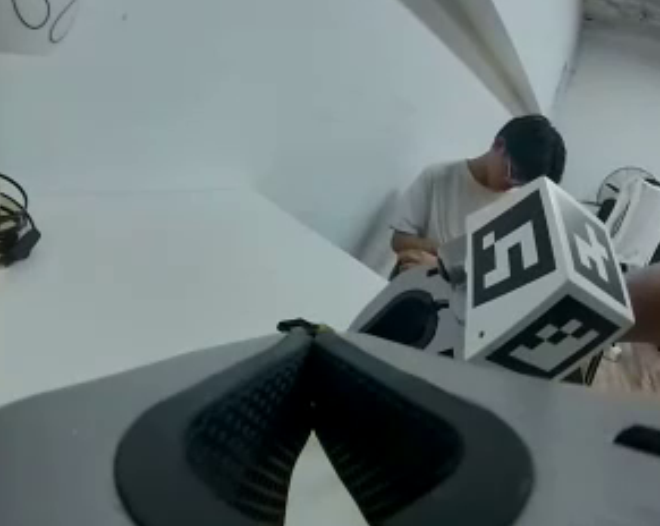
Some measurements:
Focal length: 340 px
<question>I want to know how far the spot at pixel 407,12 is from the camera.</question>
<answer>It's roughly 81.1 cm from the lens.</answer>
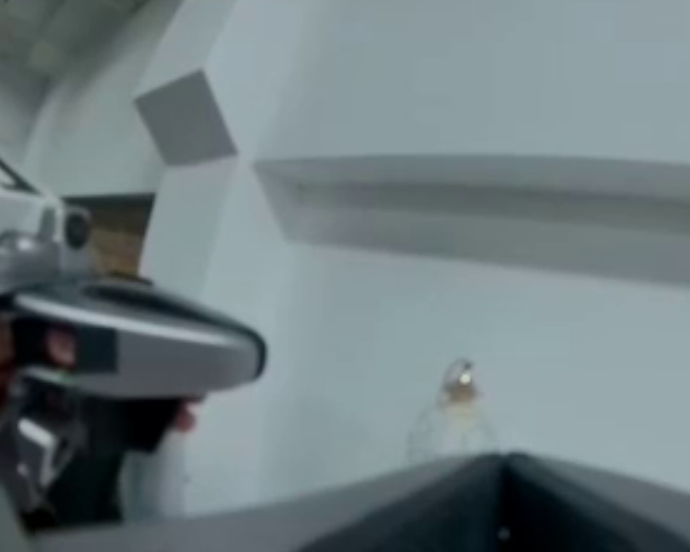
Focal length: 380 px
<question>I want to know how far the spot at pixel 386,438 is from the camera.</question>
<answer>It's roughly 75.7 cm from the lens.</answer>
